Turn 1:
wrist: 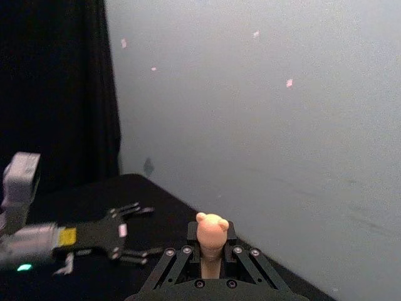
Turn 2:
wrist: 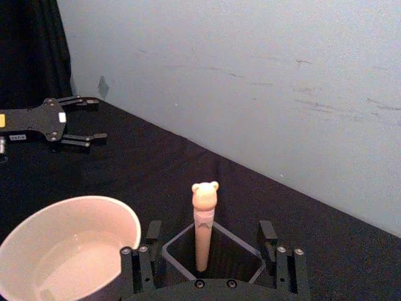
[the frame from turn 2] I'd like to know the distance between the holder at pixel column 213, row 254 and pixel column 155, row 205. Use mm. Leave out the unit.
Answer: 204
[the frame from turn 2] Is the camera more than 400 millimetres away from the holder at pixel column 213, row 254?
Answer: No.
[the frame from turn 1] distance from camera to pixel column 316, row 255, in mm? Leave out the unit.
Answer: 452
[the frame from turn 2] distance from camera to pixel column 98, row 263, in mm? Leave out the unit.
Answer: 286
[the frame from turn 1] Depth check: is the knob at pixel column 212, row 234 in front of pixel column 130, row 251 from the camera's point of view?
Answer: Yes.
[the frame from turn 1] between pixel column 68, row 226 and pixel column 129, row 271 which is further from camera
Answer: pixel column 129, row 271
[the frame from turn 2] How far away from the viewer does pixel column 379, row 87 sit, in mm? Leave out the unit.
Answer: 327
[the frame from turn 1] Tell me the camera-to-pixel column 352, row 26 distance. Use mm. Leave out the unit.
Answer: 345
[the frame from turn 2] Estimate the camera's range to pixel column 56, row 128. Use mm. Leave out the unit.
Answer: 336
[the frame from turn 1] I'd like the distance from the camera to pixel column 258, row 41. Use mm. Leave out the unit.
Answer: 458
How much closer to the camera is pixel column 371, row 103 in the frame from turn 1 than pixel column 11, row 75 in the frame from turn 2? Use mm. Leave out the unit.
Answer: 461
